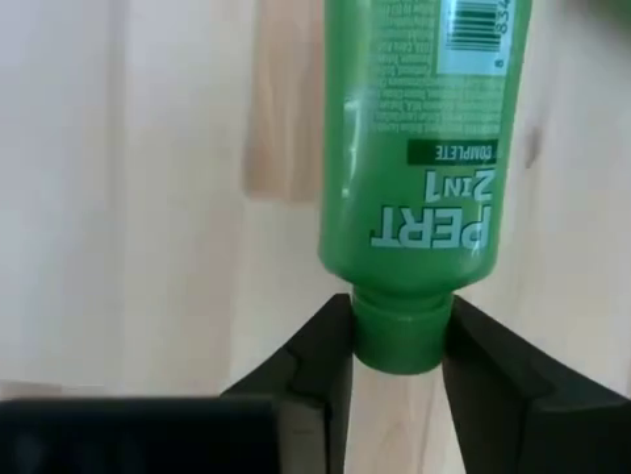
Is it the surface at (32, 277) or the surface at (609, 58) that's farther from the camera?
The surface at (32, 277)

What depth does the camera see the surface at (137, 49) at? [centimeters]
14.9 cm

Quick one: depth of the surface at (505, 282)? [centimeters]
15.1 cm

How far is the surface at (24, 90) from me, looking through this camera? [centimeters]
15.4 cm

